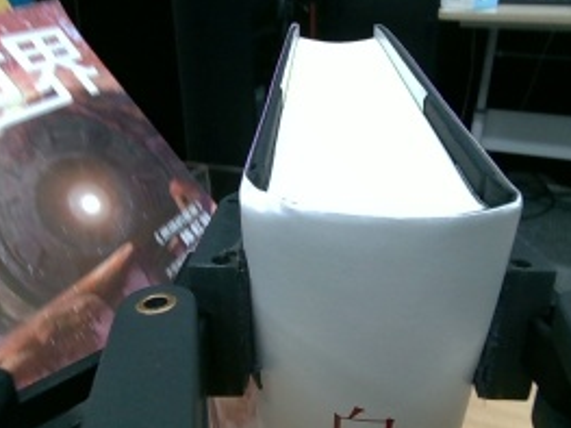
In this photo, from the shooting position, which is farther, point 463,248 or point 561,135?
point 561,135

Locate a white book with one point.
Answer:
(381, 277)

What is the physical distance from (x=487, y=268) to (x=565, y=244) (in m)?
1.75

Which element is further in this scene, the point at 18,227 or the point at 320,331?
the point at 18,227

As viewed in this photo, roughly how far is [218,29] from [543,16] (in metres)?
0.85

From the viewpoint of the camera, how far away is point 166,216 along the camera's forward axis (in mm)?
259

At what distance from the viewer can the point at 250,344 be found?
3.29 inches

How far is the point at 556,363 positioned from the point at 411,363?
0.87 inches

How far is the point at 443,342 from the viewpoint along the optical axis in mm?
74

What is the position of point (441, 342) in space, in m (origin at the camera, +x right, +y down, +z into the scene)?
(0.025, 0.020, 0.074)

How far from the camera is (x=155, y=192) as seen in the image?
0.856 feet

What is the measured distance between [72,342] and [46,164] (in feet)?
0.27

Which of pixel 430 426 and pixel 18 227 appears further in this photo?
pixel 18 227

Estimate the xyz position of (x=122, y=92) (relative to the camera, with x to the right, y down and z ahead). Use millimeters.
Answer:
(-93, -70, 274)

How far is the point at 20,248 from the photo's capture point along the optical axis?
20.4 centimetres

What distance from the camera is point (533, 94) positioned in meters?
1.54

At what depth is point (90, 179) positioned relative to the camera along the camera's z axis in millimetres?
238

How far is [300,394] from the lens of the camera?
0.267 ft
